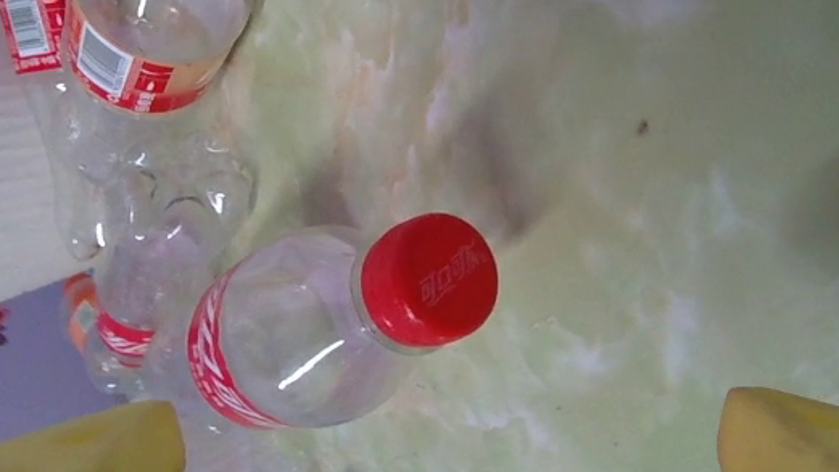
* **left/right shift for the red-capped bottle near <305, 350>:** 3.9 centimetres left.
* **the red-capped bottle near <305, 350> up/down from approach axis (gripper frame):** 4.6 centimetres down.
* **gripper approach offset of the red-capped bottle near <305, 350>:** 7.2 centimetres.
